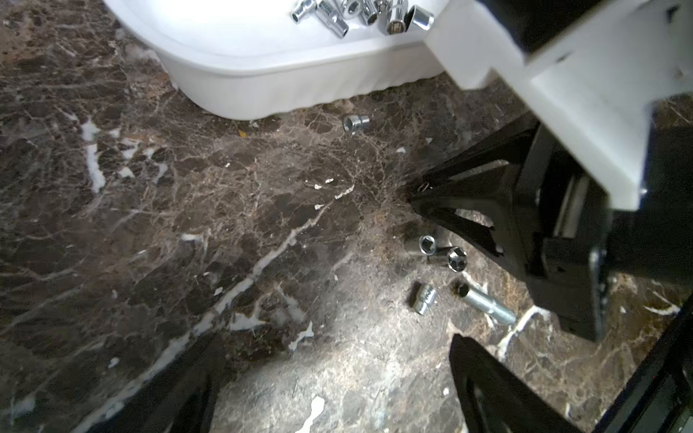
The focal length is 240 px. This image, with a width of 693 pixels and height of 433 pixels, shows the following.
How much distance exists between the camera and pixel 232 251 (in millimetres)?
144

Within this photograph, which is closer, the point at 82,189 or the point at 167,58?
the point at 167,58

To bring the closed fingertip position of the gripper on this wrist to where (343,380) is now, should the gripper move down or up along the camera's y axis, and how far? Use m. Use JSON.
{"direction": "down", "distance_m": 0.046}

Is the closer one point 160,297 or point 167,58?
point 167,58

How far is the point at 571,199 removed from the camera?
0.089 metres

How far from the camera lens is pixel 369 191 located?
0.176m

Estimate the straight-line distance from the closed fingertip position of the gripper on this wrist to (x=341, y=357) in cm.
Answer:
6.4

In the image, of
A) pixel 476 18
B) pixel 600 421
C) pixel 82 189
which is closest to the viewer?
pixel 476 18

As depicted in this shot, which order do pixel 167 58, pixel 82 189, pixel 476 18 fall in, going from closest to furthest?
pixel 476 18 → pixel 167 58 → pixel 82 189

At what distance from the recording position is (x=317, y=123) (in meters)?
0.175

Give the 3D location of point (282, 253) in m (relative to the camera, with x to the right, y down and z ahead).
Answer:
(-0.037, 0.025, 0.151)

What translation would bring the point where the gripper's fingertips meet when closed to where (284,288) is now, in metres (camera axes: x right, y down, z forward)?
(-0.035, -0.006, 0.052)

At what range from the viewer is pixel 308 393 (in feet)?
0.462

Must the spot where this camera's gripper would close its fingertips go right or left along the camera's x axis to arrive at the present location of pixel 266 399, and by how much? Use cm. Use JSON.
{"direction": "left", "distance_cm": 4.2}

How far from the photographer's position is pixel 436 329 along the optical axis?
0.170m

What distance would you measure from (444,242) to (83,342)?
219 mm

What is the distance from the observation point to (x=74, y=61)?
139 mm

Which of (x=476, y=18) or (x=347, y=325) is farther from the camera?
(x=347, y=325)

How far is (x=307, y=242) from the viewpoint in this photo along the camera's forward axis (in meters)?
0.157

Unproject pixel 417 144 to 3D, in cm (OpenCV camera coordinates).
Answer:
(6.1, -5.1, 19.6)

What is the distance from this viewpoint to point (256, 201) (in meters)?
0.153

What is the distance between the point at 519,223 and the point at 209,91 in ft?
0.498

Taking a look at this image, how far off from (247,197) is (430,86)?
0.177m

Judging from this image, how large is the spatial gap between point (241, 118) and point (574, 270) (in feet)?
0.568

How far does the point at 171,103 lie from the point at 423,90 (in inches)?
7.41

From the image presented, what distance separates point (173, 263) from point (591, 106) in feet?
0.599

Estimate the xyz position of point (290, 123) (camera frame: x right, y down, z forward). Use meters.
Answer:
(-0.035, -0.057, 0.169)
